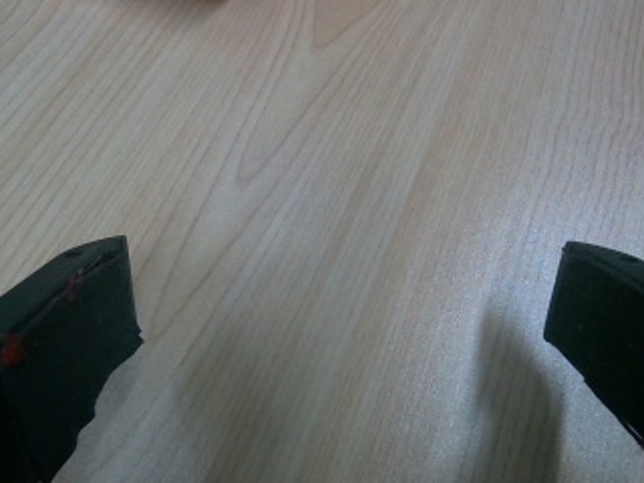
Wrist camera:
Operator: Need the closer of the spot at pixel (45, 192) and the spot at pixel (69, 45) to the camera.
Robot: spot at pixel (45, 192)
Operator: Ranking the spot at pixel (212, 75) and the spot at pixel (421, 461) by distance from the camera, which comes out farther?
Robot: spot at pixel (212, 75)
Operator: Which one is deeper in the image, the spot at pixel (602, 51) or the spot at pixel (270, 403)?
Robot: spot at pixel (602, 51)
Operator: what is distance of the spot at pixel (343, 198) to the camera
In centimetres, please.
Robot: 12.4
